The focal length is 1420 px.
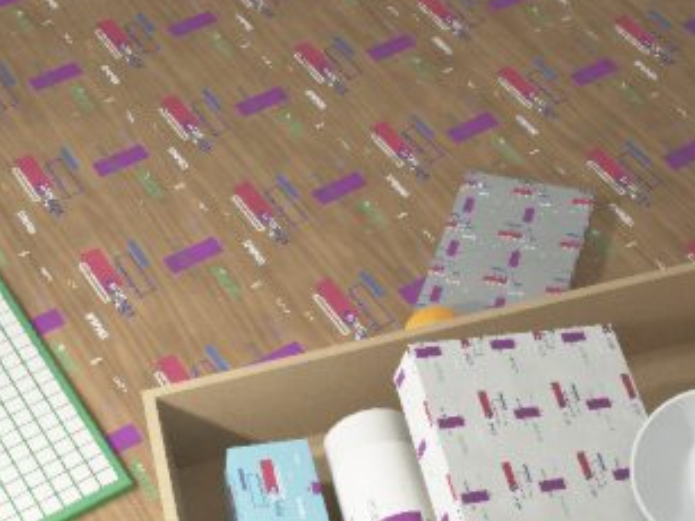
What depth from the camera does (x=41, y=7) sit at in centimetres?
197.6

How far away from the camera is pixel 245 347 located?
5.056 feet

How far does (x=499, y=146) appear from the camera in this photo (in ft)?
5.669

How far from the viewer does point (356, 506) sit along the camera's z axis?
1.299 metres

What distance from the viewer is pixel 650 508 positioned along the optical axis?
48.66 inches

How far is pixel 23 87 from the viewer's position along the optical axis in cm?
186.5

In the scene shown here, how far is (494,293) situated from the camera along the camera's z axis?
5.017 feet
